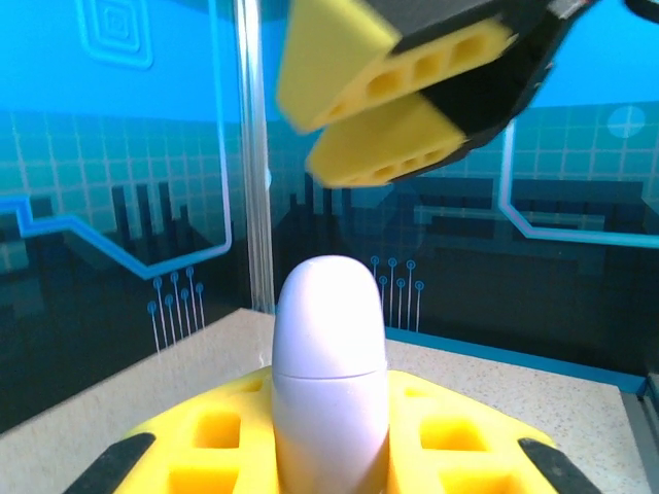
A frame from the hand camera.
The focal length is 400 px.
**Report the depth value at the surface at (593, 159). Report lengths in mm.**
Looks like 590 mm.

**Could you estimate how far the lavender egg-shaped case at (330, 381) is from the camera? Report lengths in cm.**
Depth: 6.2 cm.

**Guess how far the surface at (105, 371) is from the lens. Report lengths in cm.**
Depth: 62.1 cm.

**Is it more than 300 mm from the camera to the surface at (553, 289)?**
yep

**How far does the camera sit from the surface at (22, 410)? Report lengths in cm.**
52.1 cm from the camera.

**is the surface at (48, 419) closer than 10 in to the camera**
nope

